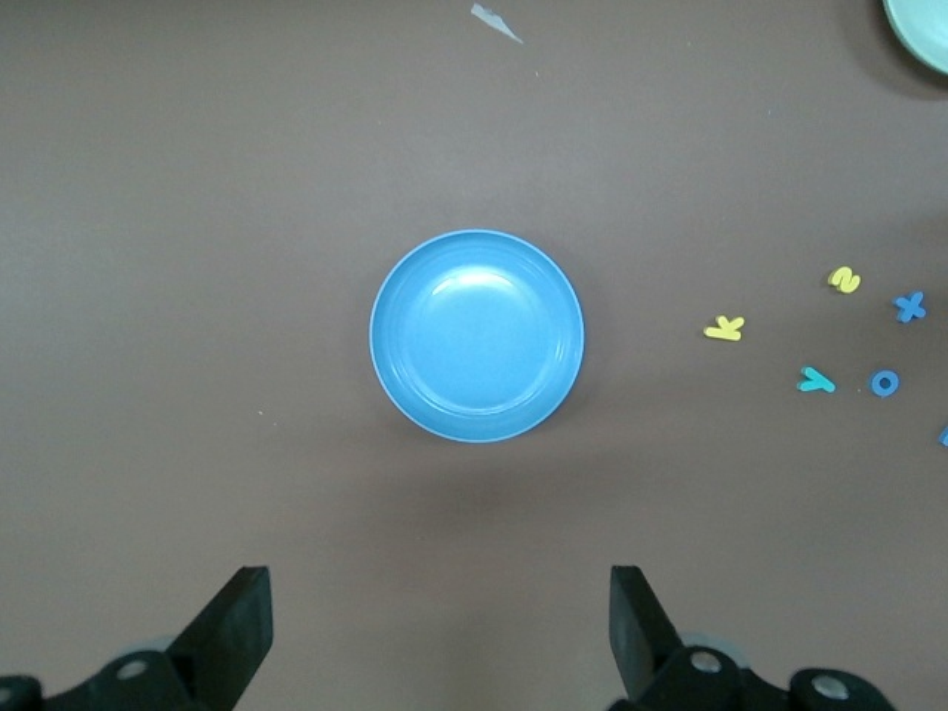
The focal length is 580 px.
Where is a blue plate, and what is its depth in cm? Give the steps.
Position in the image: (477, 335)
Opposite edges: (369, 336), (584, 336)
Size in pixels = 584 - 369 = 215 px
Physical size ≈ 19.8 cm
Distance = focal length * physical size / size in pixels = 580 * 19.8 / 215 = 53.4 cm
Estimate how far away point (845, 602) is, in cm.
57.8
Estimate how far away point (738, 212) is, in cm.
53.0
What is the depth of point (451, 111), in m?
0.526
